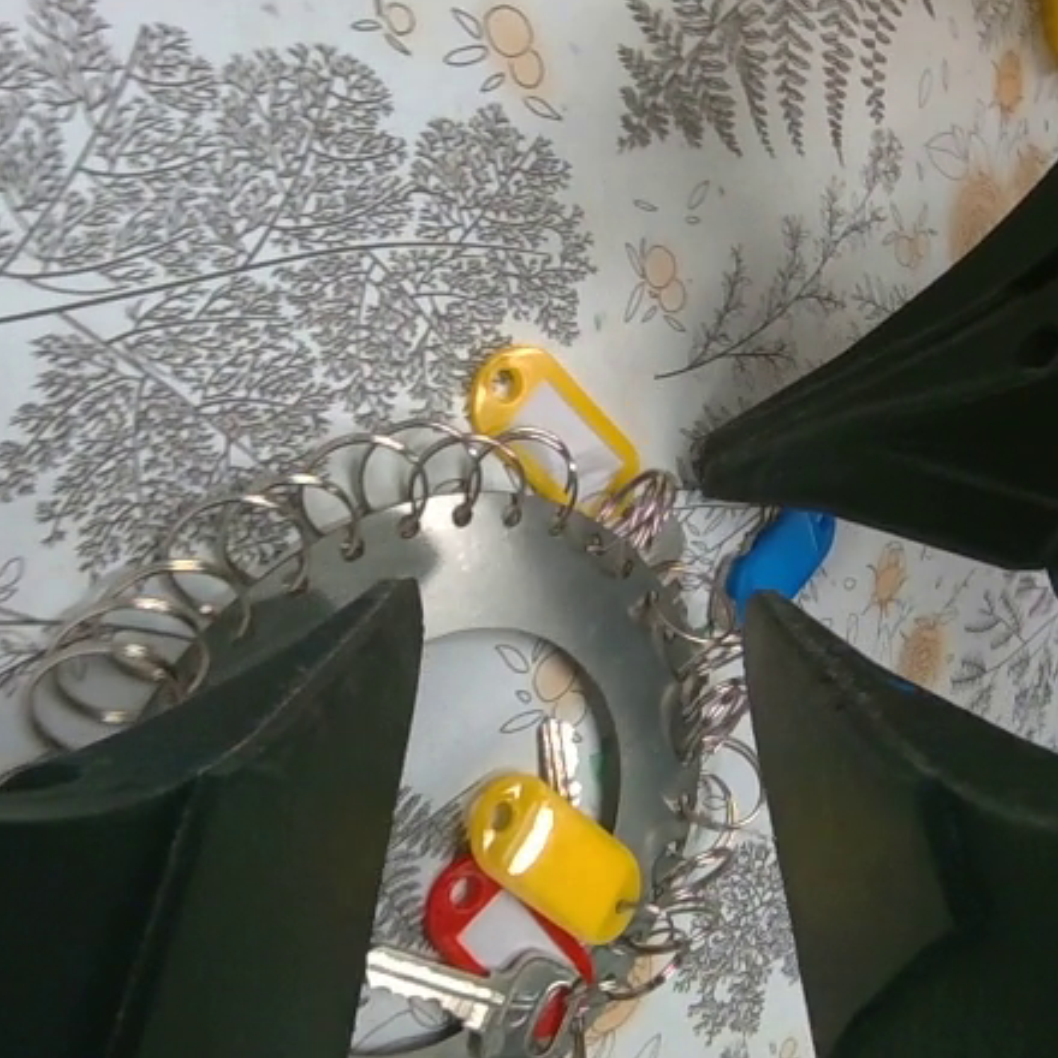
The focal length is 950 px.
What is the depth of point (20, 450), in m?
0.136
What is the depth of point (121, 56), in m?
0.139
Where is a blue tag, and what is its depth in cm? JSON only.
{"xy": [789, 549], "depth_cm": 25.0}
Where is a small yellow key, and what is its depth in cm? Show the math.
Pixel: (539, 845)
Endpoints: (523, 899), (585, 816)
Size in the image = √((585 - 523)² + (899 - 816)²) = 104 px
True size ≈ 2.1 cm
Depth = focal length · true size / size in the image = 950 · 2.1 / 104 = 19.2 cm
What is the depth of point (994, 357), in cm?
18.0
